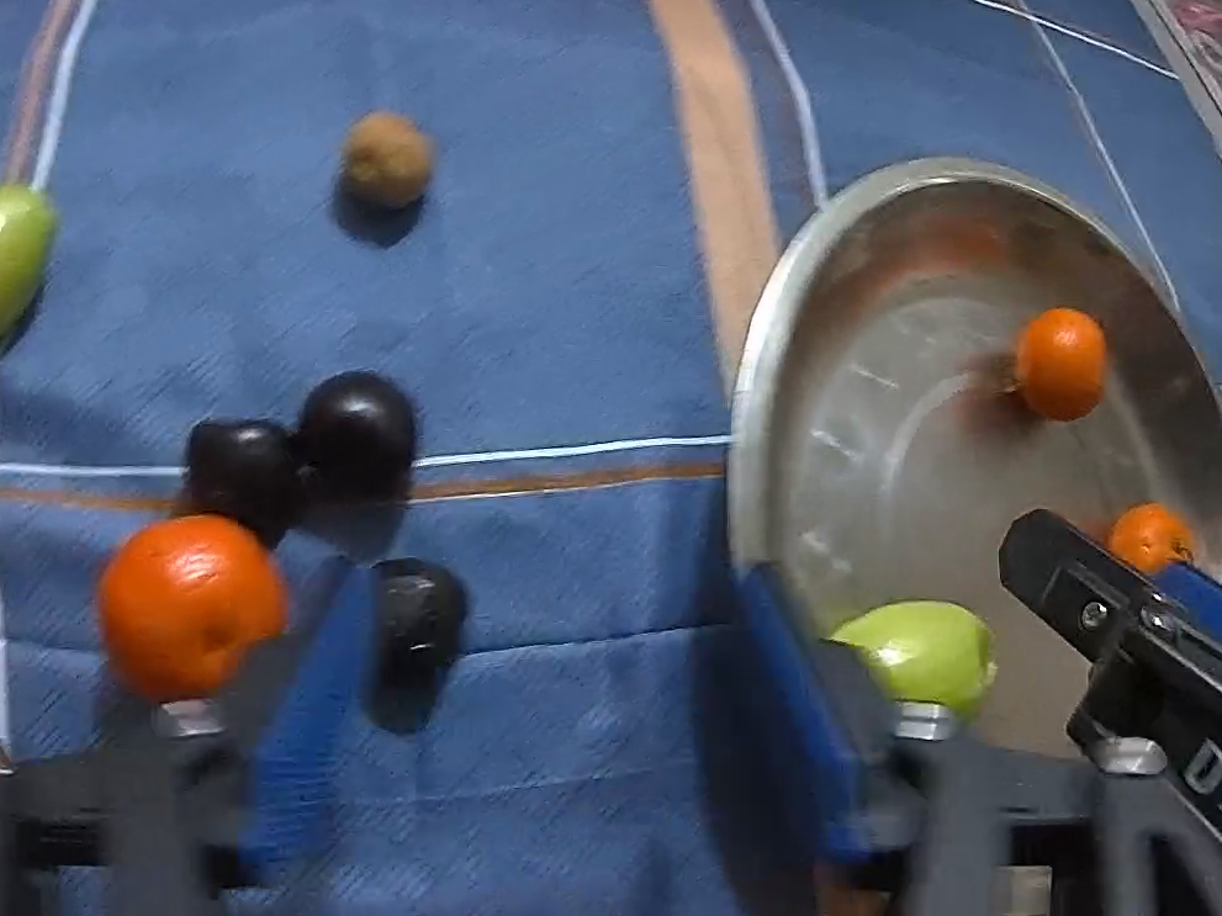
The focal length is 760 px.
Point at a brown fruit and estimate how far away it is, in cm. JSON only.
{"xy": [387, 158], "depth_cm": 18.0}
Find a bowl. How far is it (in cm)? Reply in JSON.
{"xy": [767, 368], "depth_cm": 16.5}
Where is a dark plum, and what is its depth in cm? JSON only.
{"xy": [418, 614], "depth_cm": 14.4}
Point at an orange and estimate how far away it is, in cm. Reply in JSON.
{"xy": [190, 620], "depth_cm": 12.2}
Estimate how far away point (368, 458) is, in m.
0.155
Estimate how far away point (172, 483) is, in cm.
15.8
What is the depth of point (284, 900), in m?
0.129
